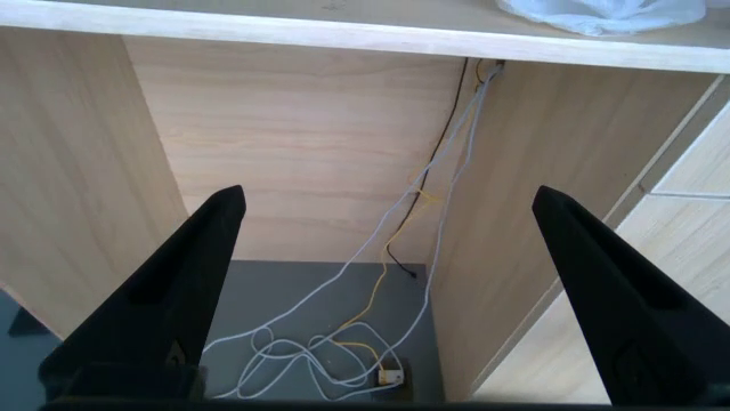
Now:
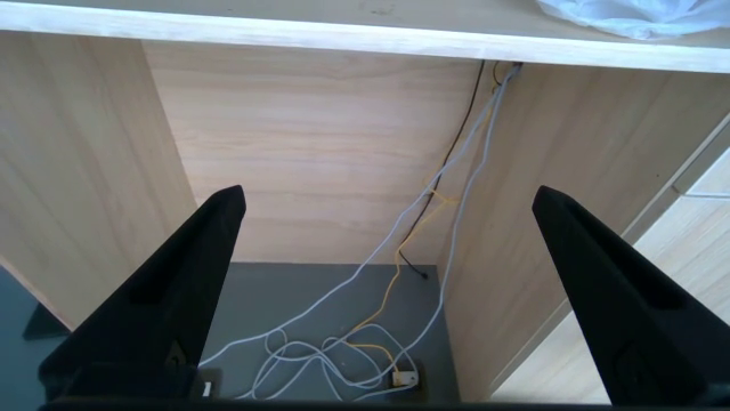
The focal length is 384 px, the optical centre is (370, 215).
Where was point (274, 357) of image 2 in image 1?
[260, 355]
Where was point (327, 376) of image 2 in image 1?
[313, 374]
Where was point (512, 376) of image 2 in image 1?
[493, 374]
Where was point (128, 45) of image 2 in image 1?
[109, 41]
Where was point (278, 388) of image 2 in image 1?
[263, 386]
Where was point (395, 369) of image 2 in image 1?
[380, 367]
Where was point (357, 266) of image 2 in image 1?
[343, 264]
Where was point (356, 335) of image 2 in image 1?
[343, 333]
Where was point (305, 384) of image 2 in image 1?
[290, 382]
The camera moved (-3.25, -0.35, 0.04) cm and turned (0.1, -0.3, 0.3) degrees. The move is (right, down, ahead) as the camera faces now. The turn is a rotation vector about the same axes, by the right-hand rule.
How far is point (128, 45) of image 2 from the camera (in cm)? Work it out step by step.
In image 1: (109, 41)
Lens distortion: small
Corrected for the turn = (109, 41) rotated by (-0.1, 0.3, -0.3) degrees = (111, 44)
Shift in x = 111 − 128 = -17 px
Pixels from centre = 111 − 370 = -259 px
Depth = (focal length × move right − pixels from centre × move ahead) ÷ shift = (384 × (-3.25) − (-259) × 0.04) ÷ (-17) = (-1248 − (-10.36)) ÷ (-17) = -1237.64 ÷ (-17) = 72.8 cm
